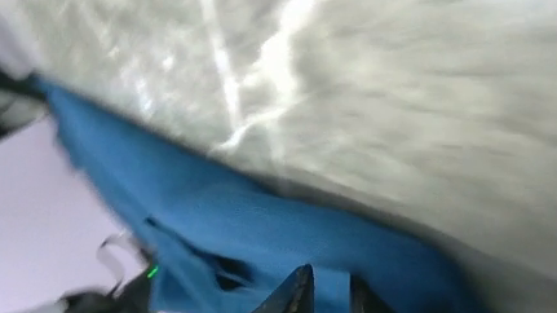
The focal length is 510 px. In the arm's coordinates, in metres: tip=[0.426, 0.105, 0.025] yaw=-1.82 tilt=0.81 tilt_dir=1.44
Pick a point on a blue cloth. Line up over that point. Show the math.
Blue cloth: at (216, 229)
Spot straight below the gripper: (330, 277)
Error right in the picture ≈ -0.054 m
Error up in the picture ≈ -0.025 m, after correcting for the viewing angle (in raw pixels, the point is above the landing spot)
Picture right, in the arm's axes = (cos(yaw), sin(yaw)) = (cos(-1.82), sin(-1.82)) = (-0.247, -0.969)
Picture up, in the arm's axes = (-sin(yaw), cos(yaw)) = (0.969, -0.247)
Move = error right × picture right + error up × picture up = -0.054 × (-0.247, -0.969) + (-0.025) × (0.969, -0.247) = (-0.011, 0.059) m
New position = tip + move = (0.426, 0.105) + (-0.011, 0.059) = (0.415, 0.164) m
Length of the move = √((-0.011)² + 0.059²) = 0.060 m
Lined up to begin with (within 0.02 m)? 0.060 ≥ 0.02, so no
